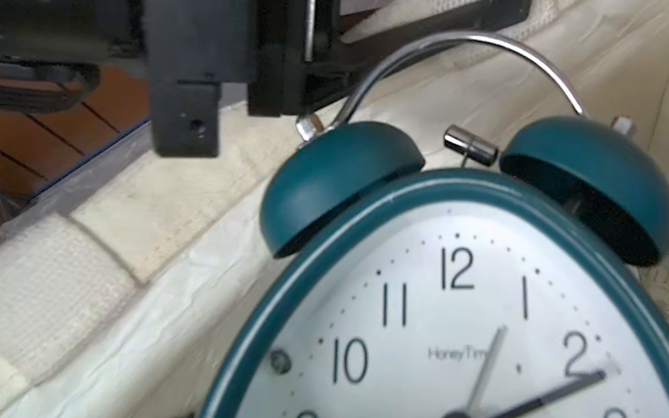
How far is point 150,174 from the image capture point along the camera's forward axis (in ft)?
0.633

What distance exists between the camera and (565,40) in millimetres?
184

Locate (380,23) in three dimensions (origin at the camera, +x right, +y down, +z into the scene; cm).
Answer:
(1.5, -5.4, 17.2)

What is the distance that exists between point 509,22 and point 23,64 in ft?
0.440

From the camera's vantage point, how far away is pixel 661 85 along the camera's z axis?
0.239m

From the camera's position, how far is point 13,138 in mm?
540

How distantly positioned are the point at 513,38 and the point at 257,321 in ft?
0.421

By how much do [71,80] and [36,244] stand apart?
0.169ft

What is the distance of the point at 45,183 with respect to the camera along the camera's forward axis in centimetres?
59.0

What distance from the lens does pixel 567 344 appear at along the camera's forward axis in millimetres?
84

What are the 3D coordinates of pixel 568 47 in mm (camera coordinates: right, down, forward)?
(84, -54, 188)

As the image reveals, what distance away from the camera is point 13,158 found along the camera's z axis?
0.557 metres

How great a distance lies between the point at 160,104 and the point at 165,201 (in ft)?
0.213

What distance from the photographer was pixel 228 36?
0.129 metres

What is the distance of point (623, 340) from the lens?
0.081 metres

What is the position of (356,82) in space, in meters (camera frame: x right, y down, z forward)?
(0.007, -0.035, 0.166)
